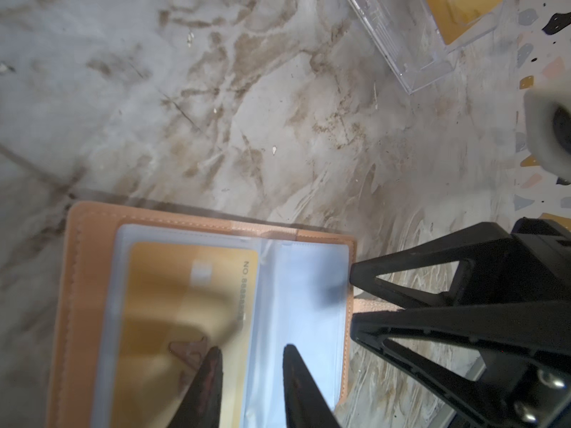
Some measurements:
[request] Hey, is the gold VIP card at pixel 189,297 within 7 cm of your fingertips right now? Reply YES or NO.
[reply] YES
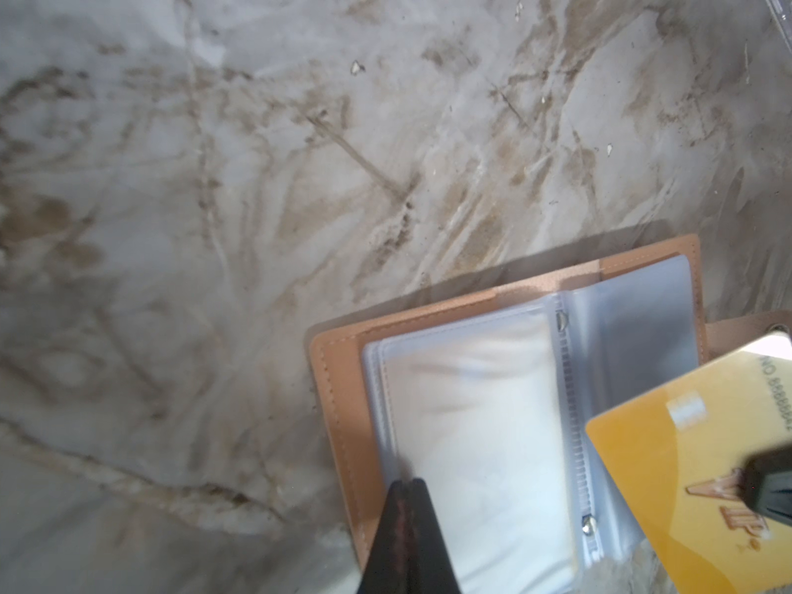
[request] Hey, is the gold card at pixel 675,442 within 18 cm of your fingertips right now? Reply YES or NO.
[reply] YES
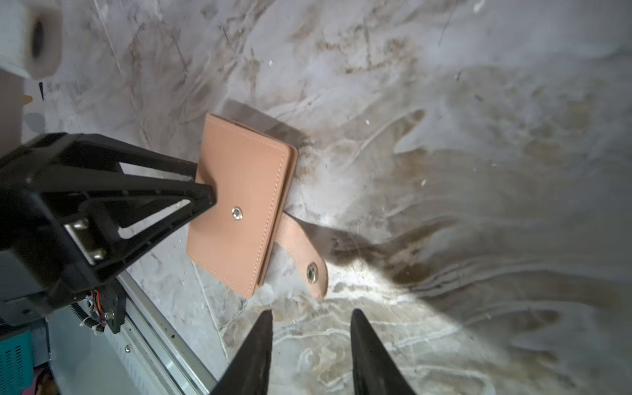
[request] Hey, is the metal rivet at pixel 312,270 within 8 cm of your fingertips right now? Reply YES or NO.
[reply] YES
